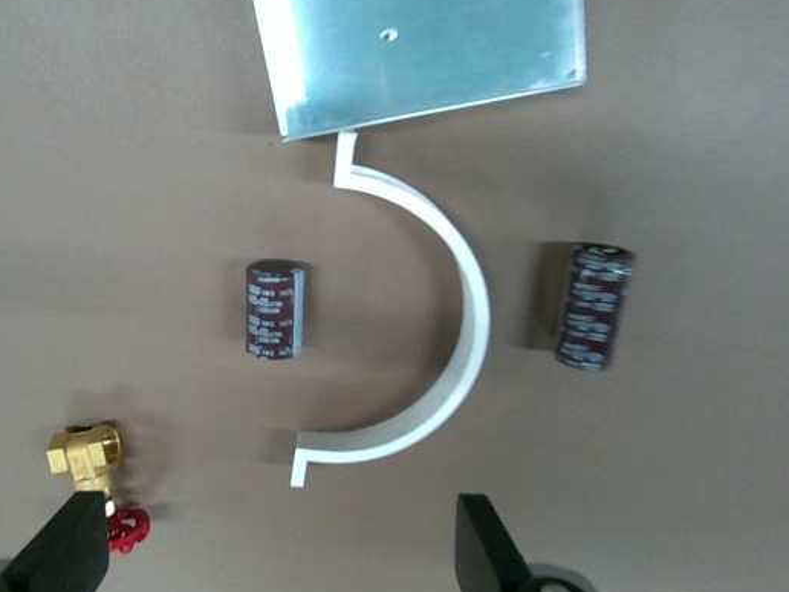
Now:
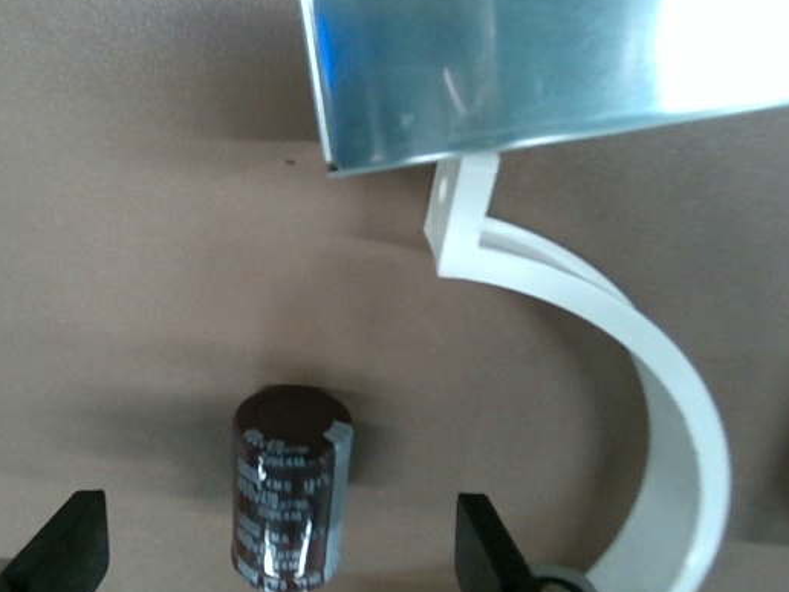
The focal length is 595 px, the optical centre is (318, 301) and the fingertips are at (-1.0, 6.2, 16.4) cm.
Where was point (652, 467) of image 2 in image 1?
[463, 298]
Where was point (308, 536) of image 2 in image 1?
[283, 323]
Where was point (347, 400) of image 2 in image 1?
[301, 263]
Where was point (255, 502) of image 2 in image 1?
[257, 305]
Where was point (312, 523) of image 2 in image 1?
[285, 316]
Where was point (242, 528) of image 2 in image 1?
[250, 323]
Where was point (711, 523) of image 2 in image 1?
[481, 339]
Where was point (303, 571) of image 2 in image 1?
[282, 345]
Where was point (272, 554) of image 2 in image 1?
[266, 334]
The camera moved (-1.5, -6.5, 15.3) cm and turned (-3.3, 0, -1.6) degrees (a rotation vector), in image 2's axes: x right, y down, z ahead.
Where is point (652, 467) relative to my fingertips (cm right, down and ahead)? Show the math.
Match in image 1: (463, 298)
Lens distortion: small
Without the rotation = (463, 298) rotated by (3.3, 0, 1.6) degrees = (464, 268)
Parallax in y = 268 − 467 = -199 px
Pixels from centre = 268 − 301 = -33 px
Depth = (focal length × move down − pixels from centre × move ahead) / parallax = (595 × (-6.5) − (-33) × 15.3) / (-199) = (-3867.5 − (-504.9)) / (-199) = -3362.6 / (-199) = 16.9 cm
Right of the camera = (x − centre x) × depth / focal length = (652 − 318) × 16.9 / 595 = 9.5 cm
Down from the camera = (y − centre y) × depth / focal length = (467 − 301) × 16.9 / 595 = 4.7 cm
Offset = (right, down, depth) − fingertips = (9.5, 4.7, 16.9) − (-1.0, 6.2, 16.4) = (10.5, -1.5, 0.5) cm
Would closing now pinch that exact spot? no
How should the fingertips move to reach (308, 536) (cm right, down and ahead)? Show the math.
Match in image 1: (283, 323)
Lens distortion: small
Without the rotation = (283, 323) rotated by (3.3, 0, 1.6) degrees = (283, 288)
Parallax in y = 288 − 536 = -248 px
Pixels from centre = 288 − 301 = -13 px
Depth = (focal length × move down − pixels from centre × move ahead) / parallax = (595 × (-6.5) − (-13) × 15.3) / (-248) = (-3867.5 − (-198.9)) / (-248) = -3668.6 / (-248) = 14.8 cm
Right of the camera = (x − centre x) × depth / focal length = (308 − 318) × 14.8 / 595 = -0.2 cm
Down from the camera = (y − centre y) × depth / focal length = (536 − 301) × 14.8 / 595 = 5.8 cm
Offset = (right, down, depth) − fingertips = (-0.2, 5.8, 14.8) − (-1.0, 6.2, 16.4) = (0.8, -0.4, -1.6) cm
Would closing now pinch that exact spot? yes
